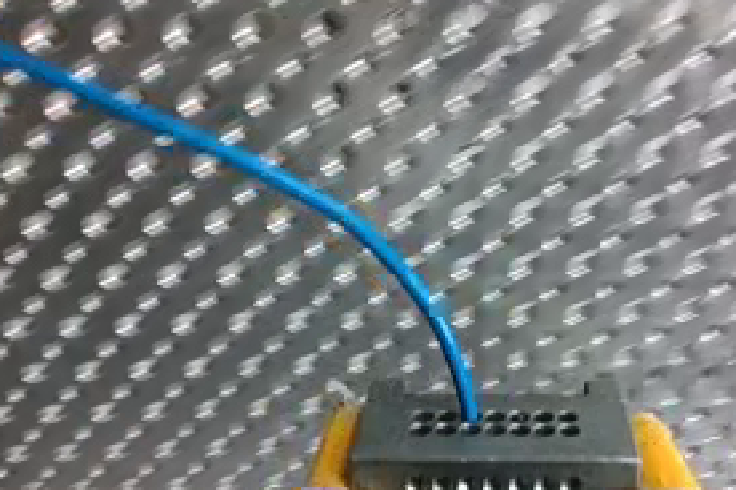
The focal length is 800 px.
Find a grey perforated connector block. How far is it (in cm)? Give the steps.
Location: (526, 464)
Edge pixels: (353, 450), (636, 450)
Apparent size = 636 - 353 = 283 px
True size ≈ 4.1 cm
Depth = focal length * true size / apparent size = 800 * 4.1 / 283 = 11.6 cm
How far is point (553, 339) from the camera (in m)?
0.296
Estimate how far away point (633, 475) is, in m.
0.116
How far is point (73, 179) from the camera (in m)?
0.256
